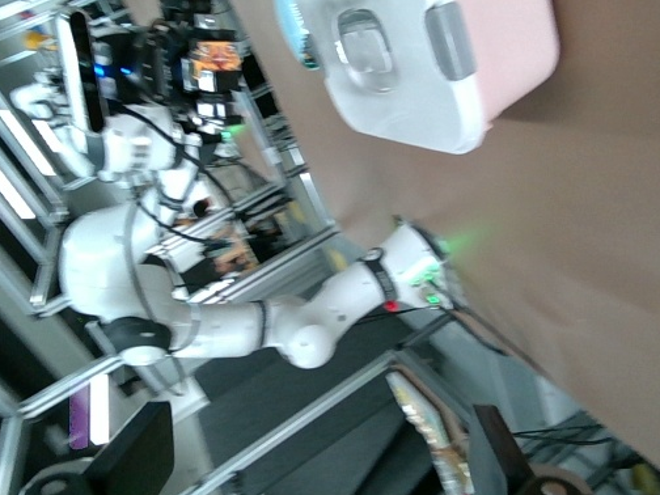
Depth check: which is nearer the camera, the surface at (368, 240) or the surface at (185, 147)? the surface at (185, 147)
Tell me if the surface at (494, 347) is farther away than the surface at (166, 117). Yes or no? yes
Compute the depth of the surface at (576, 482) in camera coordinates. No need to be exact. about 11 cm
Of the two, the surface at (149, 448) and the surface at (520, 41), which is closest to the camera? the surface at (149, 448)
